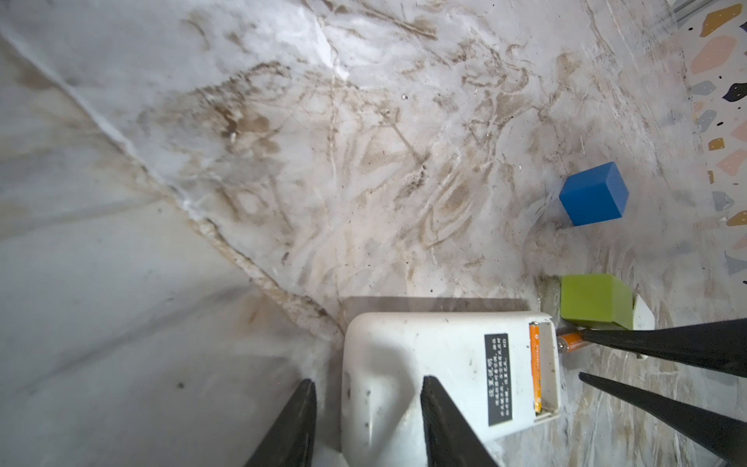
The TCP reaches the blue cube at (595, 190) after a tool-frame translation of 16.8 centimetres to the right, 3.5 centimetres up and 12.4 centimetres forward.
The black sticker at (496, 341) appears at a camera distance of 12.7 centimetres.
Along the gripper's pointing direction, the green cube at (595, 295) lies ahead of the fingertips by 7.9 centimetres.
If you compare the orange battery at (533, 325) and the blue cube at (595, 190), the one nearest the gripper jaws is the orange battery.
